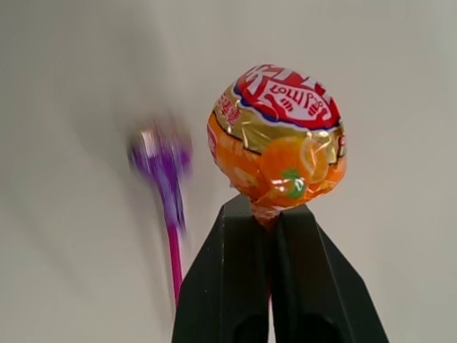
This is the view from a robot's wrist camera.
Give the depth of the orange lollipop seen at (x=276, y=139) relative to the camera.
6.7 cm

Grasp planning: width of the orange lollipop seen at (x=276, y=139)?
2.8 cm

